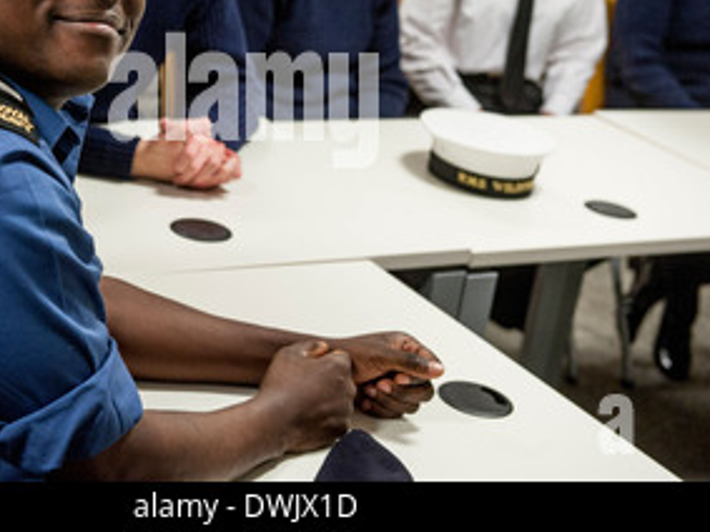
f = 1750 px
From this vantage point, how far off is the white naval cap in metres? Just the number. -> 2.93
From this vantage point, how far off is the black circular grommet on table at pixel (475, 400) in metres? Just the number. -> 2.20
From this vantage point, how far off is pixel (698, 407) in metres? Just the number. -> 3.85
